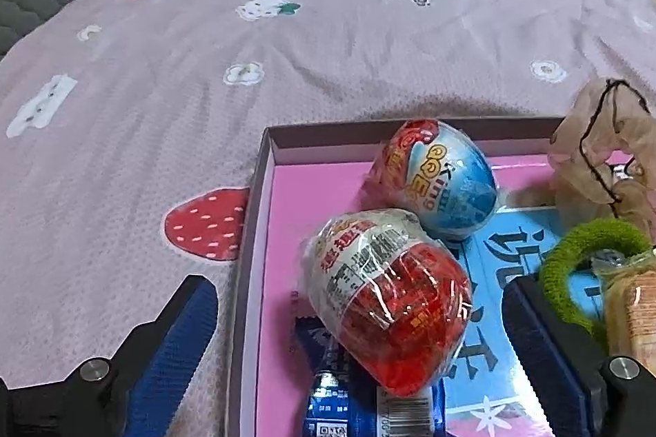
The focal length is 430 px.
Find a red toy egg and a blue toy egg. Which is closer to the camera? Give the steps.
Red toy egg: pixel (392, 308), depth ≈ 13.6 cm
Blue toy egg: pixel (443, 180), depth ≈ 20.9 cm
Compare the depths: 13.6 < 20.9
Closer to the camera: red toy egg
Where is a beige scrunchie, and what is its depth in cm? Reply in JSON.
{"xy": [612, 149], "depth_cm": 22.4}
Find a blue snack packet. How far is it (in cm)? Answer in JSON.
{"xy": [371, 432], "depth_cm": 13.8}
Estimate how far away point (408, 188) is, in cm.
21.9
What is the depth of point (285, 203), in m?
0.253
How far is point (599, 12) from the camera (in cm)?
49.5
